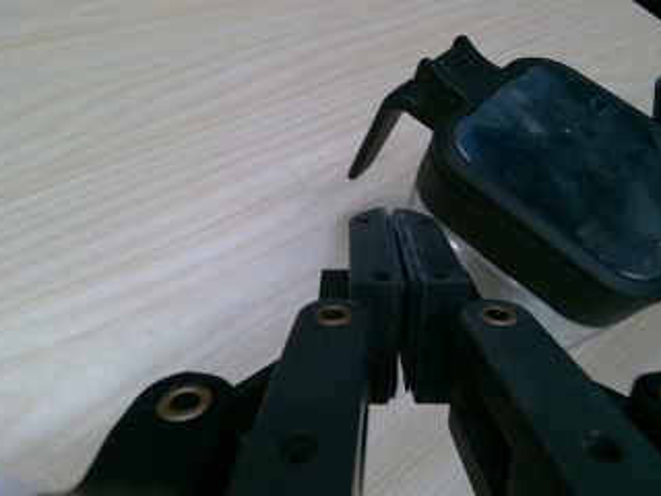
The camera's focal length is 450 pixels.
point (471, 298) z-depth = 8.1 cm.
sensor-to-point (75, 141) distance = 21.0 cm.
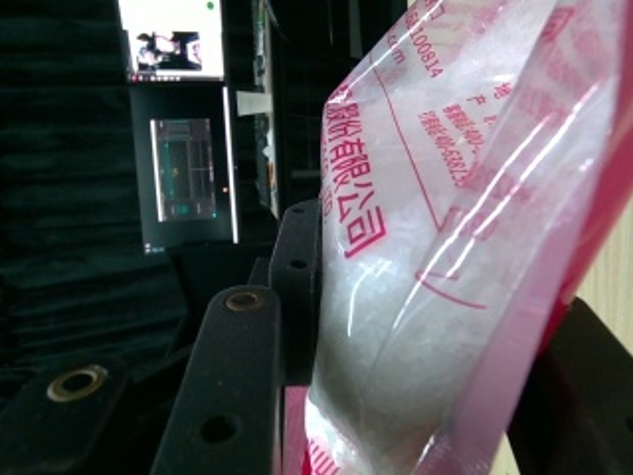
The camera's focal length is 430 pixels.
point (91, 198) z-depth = 218.3 cm.
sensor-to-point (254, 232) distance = 185.7 cm.
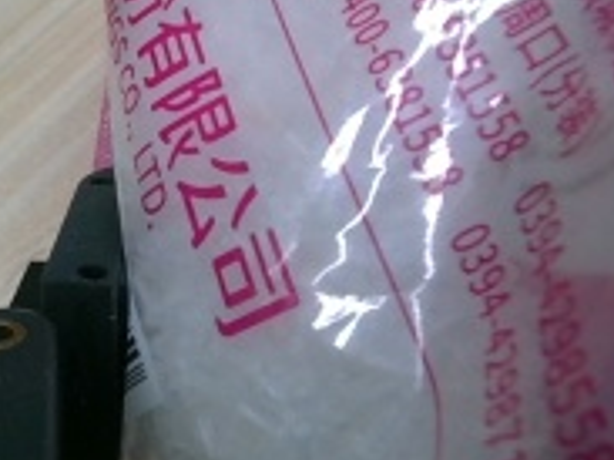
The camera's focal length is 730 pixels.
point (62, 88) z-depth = 14.1 cm.
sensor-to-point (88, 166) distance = 13.2 cm.
